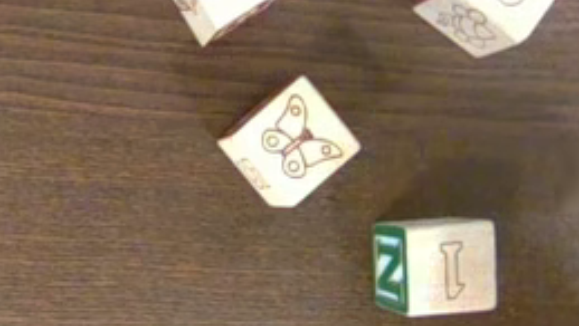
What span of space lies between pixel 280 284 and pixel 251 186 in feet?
0.123

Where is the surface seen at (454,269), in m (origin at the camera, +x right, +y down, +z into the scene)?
(0.053, 0.036, 0.254)

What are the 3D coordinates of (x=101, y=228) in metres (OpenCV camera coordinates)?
(-0.066, 0.023, 0.251)

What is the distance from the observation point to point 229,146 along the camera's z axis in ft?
0.824

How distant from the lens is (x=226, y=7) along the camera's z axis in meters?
0.236

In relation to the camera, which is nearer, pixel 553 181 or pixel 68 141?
pixel 68 141

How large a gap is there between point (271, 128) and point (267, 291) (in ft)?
0.211

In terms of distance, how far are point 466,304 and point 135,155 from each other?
0.403 feet

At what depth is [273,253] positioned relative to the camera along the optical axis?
10.57 inches

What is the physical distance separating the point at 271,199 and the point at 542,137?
109 millimetres

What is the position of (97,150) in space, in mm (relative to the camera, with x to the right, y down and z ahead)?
(-68, -5, 253)

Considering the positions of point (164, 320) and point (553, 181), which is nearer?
point (164, 320)

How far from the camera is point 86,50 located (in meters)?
0.253

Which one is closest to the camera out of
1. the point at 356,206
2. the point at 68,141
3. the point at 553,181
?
the point at 68,141

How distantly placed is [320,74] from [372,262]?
7.1 centimetres

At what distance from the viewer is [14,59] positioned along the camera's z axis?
0.246 metres

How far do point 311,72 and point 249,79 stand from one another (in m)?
0.023

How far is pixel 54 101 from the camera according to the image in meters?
0.249

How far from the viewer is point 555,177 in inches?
11.79

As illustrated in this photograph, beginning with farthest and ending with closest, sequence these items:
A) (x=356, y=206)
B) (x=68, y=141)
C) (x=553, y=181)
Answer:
(x=553, y=181) → (x=356, y=206) → (x=68, y=141)

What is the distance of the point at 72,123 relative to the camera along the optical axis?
0.822ft

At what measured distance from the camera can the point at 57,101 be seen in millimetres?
249

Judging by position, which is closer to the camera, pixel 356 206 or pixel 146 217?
pixel 146 217
